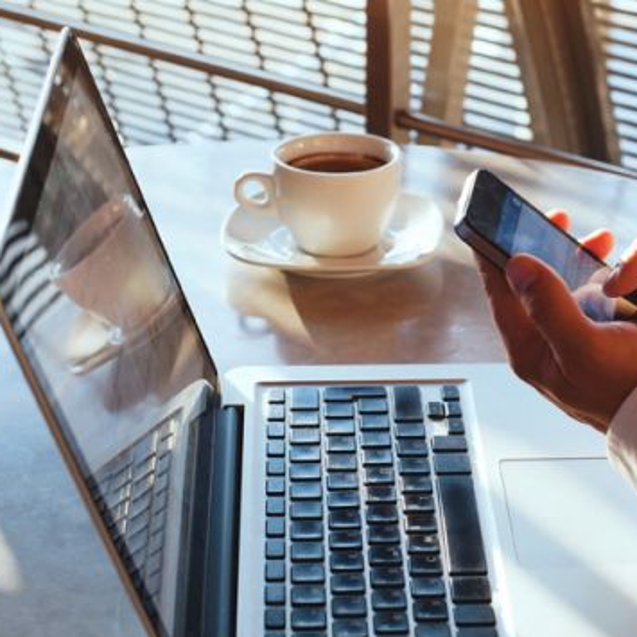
[request] Verify: the point at 192,243 has smaller depth from the camera than the smartphone near 539,239.
[reply] No.
[request] Would the laptop keyboard near 374,537 be more than 400 millimeters from the camera in this shot?
[reply] Yes.
[request] Need depth of the point at 361,616 from the camera. (in mm) No need to be exact. Digits only.
[reply] 963
[request] What distance is the silver laptop near 331,496 from the camera at (mm)? No need to be exact. Digits only.
[reply] 1052
